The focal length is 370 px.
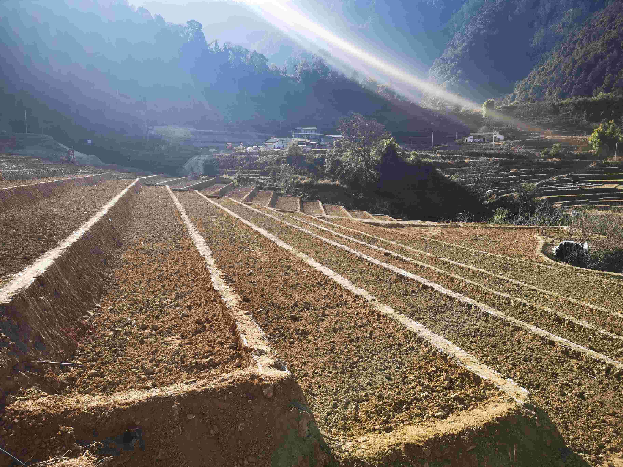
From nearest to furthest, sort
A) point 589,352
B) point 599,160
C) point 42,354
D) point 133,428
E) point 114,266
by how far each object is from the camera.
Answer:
point 133,428, point 42,354, point 589,352, point 114,266, point 599,160

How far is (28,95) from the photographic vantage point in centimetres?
5951

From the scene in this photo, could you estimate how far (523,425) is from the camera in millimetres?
3041

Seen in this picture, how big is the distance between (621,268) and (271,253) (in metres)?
10.8

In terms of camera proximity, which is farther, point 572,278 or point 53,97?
point 53,97

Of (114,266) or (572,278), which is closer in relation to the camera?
(114,266)

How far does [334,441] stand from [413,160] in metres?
31.9

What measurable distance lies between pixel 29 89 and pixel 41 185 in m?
69.1

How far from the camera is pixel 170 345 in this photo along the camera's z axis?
3.73 metres

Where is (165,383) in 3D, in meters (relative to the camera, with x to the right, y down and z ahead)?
(-1.20, 1.23, 3.03)

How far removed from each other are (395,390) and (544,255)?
29.8 ft

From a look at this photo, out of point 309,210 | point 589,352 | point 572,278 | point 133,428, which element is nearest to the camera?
point 133,428

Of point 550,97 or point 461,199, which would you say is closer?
point 461,199

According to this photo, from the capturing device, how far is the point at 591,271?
8.91 metres

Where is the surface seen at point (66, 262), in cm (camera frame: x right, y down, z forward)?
(-325, 38, 489)

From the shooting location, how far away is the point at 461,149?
46.2 m

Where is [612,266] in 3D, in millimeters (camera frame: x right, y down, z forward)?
(9292, 1002, 11373)

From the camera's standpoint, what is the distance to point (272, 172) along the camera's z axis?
3844 centimetres

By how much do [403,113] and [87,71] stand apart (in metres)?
64.9

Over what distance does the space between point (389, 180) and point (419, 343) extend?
1148 inches

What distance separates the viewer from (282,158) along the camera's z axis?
4031cm

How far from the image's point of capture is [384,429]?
3090 mm

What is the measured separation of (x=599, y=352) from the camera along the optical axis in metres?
4.86
